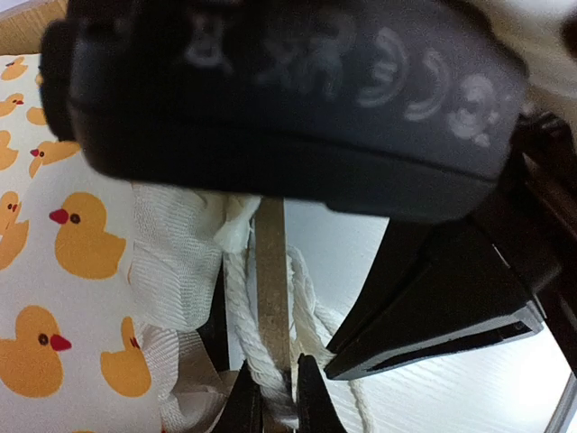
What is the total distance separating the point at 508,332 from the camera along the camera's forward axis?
74mm

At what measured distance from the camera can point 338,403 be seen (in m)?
0.169

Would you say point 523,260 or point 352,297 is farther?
point 352,297

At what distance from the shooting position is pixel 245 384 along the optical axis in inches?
2.89

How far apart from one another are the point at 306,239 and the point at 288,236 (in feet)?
0.040

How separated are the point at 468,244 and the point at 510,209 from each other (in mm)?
12

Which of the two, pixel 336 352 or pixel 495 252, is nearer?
pixel 495 252

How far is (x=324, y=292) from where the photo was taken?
7.29 inches

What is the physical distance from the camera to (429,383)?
17.5 centimetres

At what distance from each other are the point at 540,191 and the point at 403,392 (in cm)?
18.1

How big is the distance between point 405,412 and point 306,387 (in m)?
0.157

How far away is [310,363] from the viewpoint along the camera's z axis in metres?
0.084

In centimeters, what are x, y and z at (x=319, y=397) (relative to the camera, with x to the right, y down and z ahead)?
(1.0, 4.7, 6.8)

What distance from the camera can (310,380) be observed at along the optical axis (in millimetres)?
75

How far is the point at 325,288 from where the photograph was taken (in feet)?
0.610

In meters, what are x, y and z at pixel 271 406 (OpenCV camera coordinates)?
(-0.002, 0.057, 0.078)

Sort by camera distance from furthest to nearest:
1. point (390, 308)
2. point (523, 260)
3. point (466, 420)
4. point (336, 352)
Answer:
point (466, 420) → point (336, 352) → point (390, 308) → point (523, 260)

